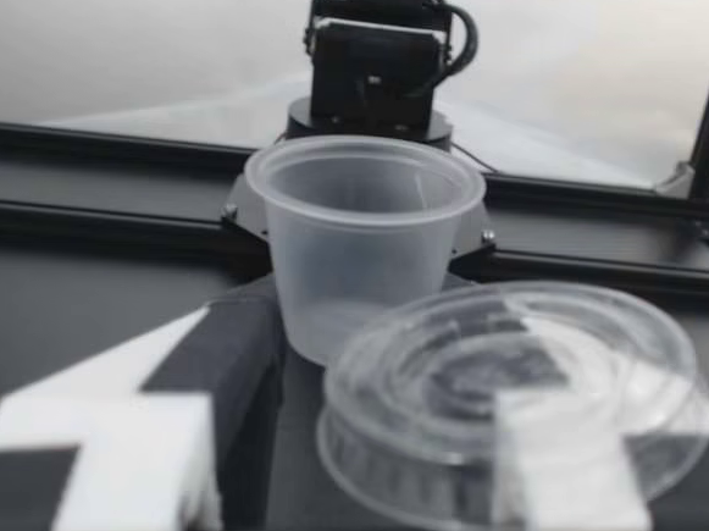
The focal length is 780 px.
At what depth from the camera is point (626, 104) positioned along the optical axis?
77.1cm

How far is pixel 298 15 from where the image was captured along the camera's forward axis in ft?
2.657

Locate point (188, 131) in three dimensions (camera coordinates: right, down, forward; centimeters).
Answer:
(-18.1, -14.7, 85.1)

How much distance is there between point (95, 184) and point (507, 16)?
0.423 meters

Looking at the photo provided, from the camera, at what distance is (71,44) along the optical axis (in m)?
0.791

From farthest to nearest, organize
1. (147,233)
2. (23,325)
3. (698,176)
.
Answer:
(698,176)
(147,233)
(23,325)

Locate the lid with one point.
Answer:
(502, 404)

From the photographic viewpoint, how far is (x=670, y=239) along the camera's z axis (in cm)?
65.1

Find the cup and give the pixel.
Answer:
[363,239]

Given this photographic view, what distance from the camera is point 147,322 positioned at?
0.465m

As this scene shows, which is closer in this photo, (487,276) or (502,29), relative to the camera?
(487,276)

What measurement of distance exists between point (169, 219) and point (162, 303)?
100 mm

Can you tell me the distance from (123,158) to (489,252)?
0.354 meters

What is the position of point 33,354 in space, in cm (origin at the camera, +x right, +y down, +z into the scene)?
(-17.5, 4.9, 42.7)

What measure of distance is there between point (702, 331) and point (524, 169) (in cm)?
31.6

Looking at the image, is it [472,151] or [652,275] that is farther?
[472,151]

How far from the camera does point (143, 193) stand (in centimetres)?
64.0

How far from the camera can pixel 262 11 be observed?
80.2cm

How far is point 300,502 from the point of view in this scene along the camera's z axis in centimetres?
34.6
